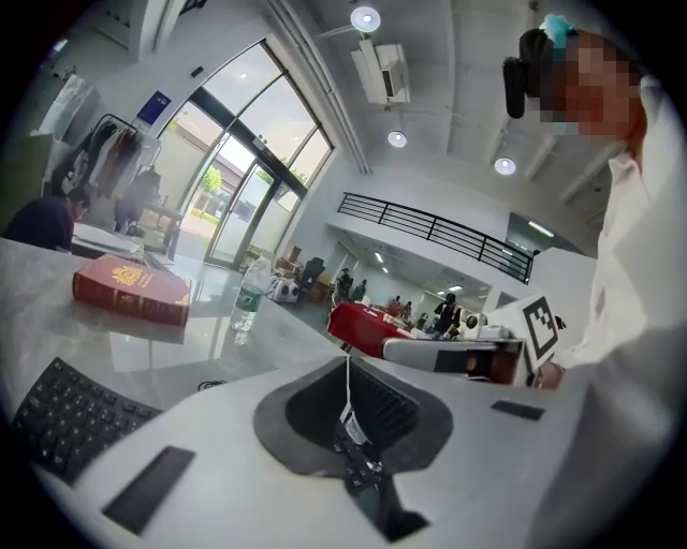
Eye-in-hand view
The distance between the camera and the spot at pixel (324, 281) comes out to 14.3 feet.
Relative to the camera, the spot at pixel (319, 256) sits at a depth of 15.8 feet.
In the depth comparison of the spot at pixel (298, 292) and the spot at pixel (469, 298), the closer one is the spot at pixel (298, 292).
